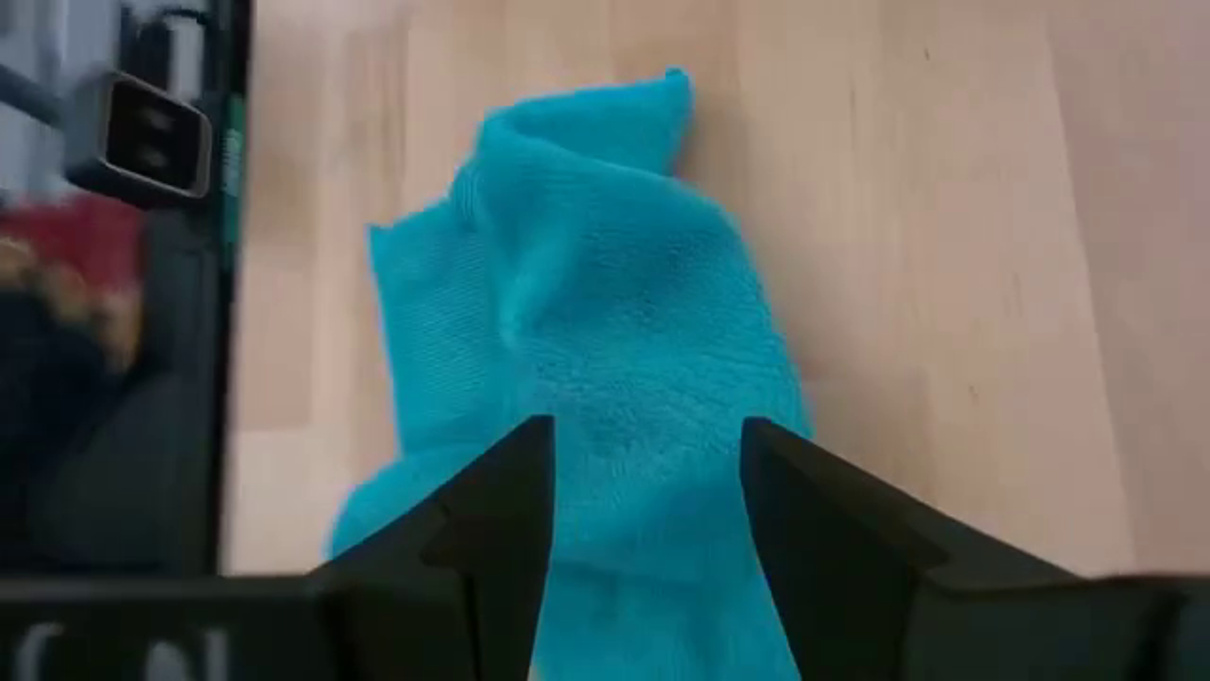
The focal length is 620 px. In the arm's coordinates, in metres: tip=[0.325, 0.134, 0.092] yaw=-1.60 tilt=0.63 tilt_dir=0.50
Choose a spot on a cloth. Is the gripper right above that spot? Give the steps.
Cloth: at (577, 311)
Going straight down, the gripper lands at: (725, 449)
Offset right in the picture ≈ -0.043 m
Offset up in the picture ≈ 0.041 m
Picture right, in the arm's axes = (cos(yaw), sin(yaw)) = (cos(-1.60), sin(-1.60)) = (-0.029, -1.000)
Picture up, in the arm's axes = (-sin(yaw), cos(yaw)) = (1.000, -0.029)
Move = offset right * picture right + offset up * picture up = -0.043 * (-0.029, -1.000) + 0.041 * (1.000, -0.029) = (0.042, 0.042) m
Target = tip + move = (0.325, 0.134) + (0.042, 0.042) = (0.367, 0.176) m
Length of the move = sqrt(0.042^2 + 0.042^2) = 0.059 m
Lined up (within 0.02 m)? 0.059 >= 0.02, so no
